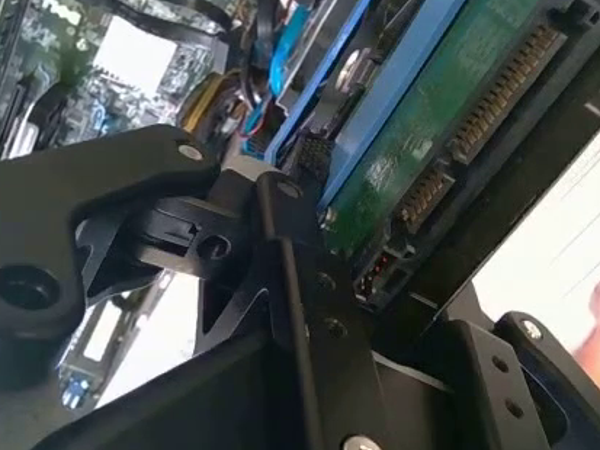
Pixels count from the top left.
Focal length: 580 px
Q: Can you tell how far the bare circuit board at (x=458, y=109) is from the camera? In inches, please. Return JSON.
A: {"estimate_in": 3.9}
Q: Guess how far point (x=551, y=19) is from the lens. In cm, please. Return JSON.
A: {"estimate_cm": 8.7}
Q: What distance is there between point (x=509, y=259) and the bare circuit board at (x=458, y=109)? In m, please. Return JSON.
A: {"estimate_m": 0.447}
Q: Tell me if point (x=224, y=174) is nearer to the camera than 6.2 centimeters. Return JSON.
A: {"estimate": false}
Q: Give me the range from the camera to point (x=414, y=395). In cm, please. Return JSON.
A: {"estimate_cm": 8.9}
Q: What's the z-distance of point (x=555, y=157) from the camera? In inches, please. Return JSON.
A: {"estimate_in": 3.6}
